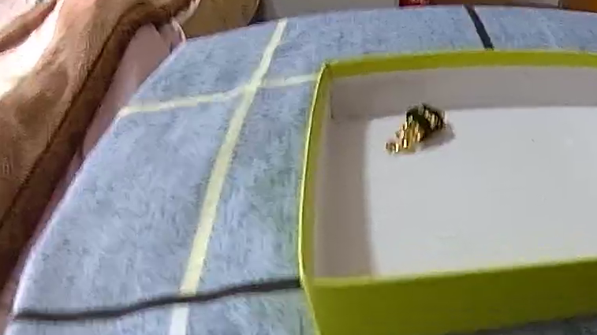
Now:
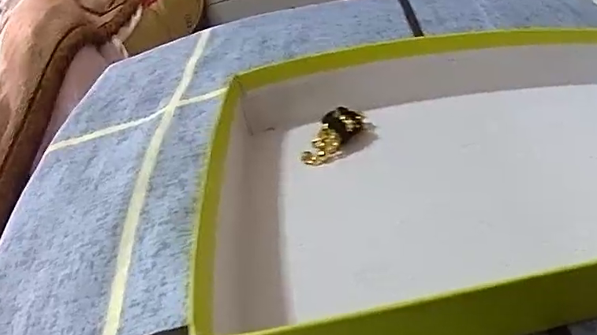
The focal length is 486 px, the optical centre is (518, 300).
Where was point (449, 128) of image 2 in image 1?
[520, 135]
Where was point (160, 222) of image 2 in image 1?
[246, 187]
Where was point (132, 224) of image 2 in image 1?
[217, 186]
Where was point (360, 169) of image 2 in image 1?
[440, 161]
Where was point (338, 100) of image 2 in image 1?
[421, 98]
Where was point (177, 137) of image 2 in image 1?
[260, 114]
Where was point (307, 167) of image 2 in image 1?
[391, 155]
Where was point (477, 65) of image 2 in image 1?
[547, 81]
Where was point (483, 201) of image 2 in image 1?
[550, 200]
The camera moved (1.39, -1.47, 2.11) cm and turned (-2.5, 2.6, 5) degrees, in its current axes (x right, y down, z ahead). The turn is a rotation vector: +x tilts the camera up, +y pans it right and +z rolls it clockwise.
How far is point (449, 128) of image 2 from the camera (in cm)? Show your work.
Match in image 1: (520, 135)
Lens distortion: too large to triangulate
Depth: about 20.9 cm
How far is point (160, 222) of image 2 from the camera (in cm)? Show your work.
Match in image 1: (246, 187)
Lens distortion: too large to triangulate
Depth: about 16.0 cm
